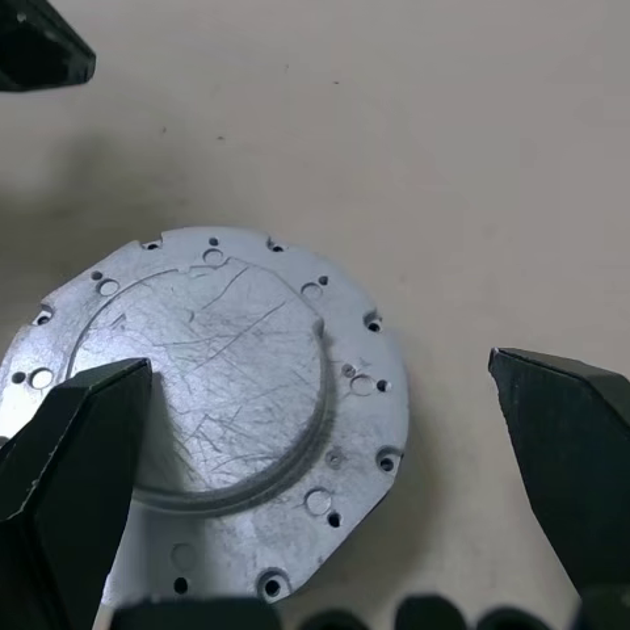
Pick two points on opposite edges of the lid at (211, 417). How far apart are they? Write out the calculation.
Real size ≈ 8.0 cm
Edge pixels: (104, 258), (316, 573)
Size in pixels = √((316 - 104)² + (573 - 258)²) = 380 px
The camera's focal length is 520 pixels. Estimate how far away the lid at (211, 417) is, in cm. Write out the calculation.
Depth = focal length · real size / size in pixels = 520 · 8.0 / 380 = 10.9 cm
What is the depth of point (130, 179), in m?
0.194
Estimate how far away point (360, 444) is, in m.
0.100
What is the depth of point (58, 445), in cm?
6.7
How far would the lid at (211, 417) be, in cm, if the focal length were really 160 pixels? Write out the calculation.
Depth = focal length · real size / size in pixels = 160 · 8.0 / 380 = 3.4 cm
